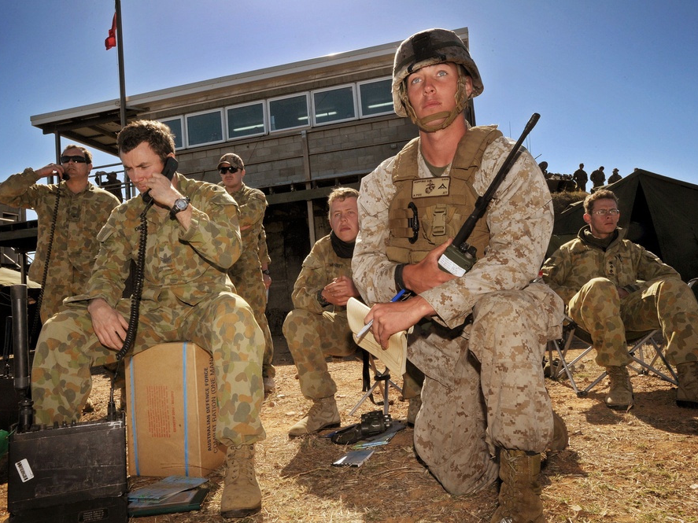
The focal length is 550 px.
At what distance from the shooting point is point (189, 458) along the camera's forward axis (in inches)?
121

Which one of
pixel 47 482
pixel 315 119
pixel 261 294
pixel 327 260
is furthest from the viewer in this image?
pixel 315 119

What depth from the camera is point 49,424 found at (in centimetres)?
267

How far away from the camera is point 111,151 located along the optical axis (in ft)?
59.2

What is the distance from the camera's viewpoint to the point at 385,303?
248 centimetres

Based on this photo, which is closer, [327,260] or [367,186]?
[367,186]

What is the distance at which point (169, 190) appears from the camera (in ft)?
9.78

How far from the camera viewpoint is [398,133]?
1333 cm

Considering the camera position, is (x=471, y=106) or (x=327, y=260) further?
(x=471, y=106)

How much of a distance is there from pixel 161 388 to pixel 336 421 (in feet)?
4.86

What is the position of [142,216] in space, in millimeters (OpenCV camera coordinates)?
(-1234, -269, 3227)

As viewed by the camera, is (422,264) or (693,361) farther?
(693,361)

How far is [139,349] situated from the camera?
3178 mm

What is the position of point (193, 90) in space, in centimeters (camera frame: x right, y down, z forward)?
(-417, -459, 1448)

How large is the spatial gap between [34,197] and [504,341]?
4.94 meters

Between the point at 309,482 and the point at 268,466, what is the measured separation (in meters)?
0.41

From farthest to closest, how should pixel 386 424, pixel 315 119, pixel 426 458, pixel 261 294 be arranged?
pixel 315 119 → pixel 261 294 → pixel 386 424 → pixel 426 458

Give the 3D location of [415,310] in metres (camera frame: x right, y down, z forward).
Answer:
(0.28, 0.21, 2.33)

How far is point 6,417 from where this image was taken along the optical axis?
4.07m

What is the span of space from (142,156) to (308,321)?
175 cm

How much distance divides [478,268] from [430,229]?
1.37ft

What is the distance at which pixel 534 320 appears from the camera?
226 cm

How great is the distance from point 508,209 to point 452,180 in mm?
329
